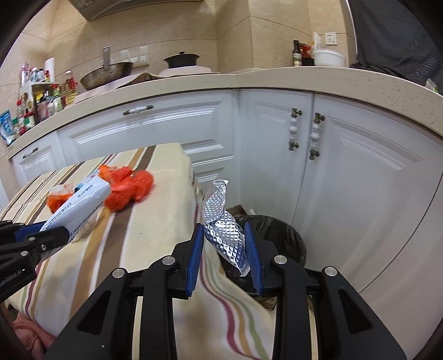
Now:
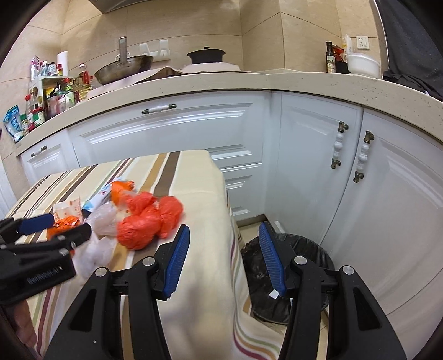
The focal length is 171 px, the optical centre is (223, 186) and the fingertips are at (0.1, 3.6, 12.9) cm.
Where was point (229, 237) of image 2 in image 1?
[190, 202]
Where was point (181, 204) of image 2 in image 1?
[152, 175]
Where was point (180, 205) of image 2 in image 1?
[152, 176]
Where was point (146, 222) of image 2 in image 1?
[125, 186]
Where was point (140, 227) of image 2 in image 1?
[120, 190]
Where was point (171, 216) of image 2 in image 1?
[144, 182]
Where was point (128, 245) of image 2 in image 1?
[111, 205]
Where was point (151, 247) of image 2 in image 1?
[128, 208]
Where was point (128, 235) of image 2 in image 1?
[111, 196]
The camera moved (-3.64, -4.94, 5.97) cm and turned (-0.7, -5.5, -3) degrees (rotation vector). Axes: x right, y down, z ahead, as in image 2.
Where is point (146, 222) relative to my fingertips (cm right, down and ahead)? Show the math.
Same point in image 1: (125, 186)
Lens distortion: too large to triangulate
Depth ~ 16.9 cm
Right of the camera ~ -8.4 cm
Down from the camera ~ 4.0 cm
Offset = (right, down, depth) - fingertips = (-8.4, 4.0, 16.9) - (0.1, 3.6, 12.9) = (-8.5, 0.4, 4.0) cm
If I closed now, would that point be between the fingertips? no
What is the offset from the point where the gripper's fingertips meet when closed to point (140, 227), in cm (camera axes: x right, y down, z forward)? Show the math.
Same point in image 1: (120, 190)
Lens distortion: too large to triangulate
Depth ~ 16.4 cm
Right of the camera ~ -9.0 cm
Down from the camera ~ 4.5 cm
Offset = (right, down, depth) - fingertips = (-9.0, 4.5, 16.4) - (0.1, 3.6, 12.9) = (-9.1, 0.9, 3.5) cm
If I closed now, would that point be between the fingertips? no
